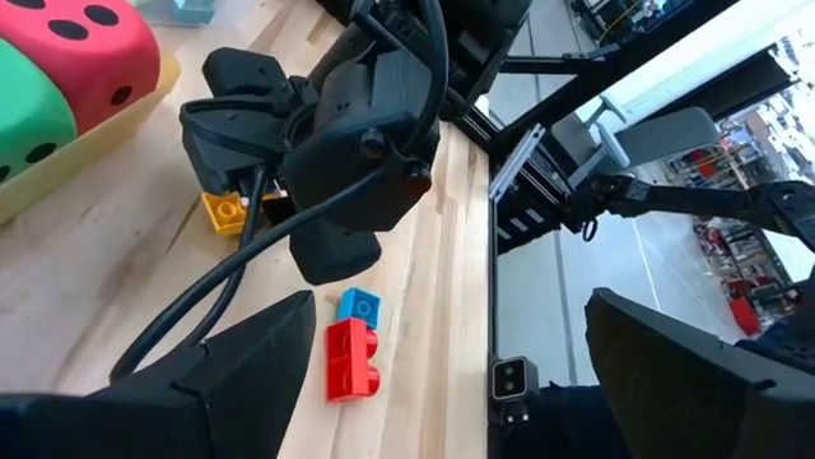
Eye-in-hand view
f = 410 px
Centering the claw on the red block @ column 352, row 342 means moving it 0.060 m left and 0.146 m down.
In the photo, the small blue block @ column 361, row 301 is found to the left of the gripper.
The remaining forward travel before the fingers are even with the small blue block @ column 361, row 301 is 0.246 m.
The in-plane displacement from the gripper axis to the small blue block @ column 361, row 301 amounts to 0.058 m left and 0.137 m down.
